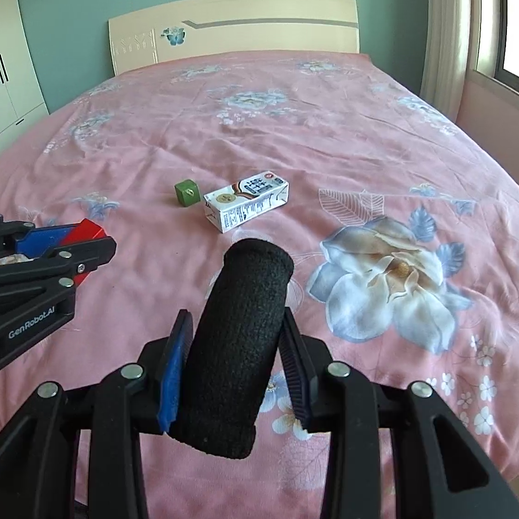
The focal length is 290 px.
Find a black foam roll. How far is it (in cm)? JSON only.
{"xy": [237, 344], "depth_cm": 9.3}
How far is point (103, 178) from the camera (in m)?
0.538
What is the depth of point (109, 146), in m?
0.668
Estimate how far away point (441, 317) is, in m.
0.251
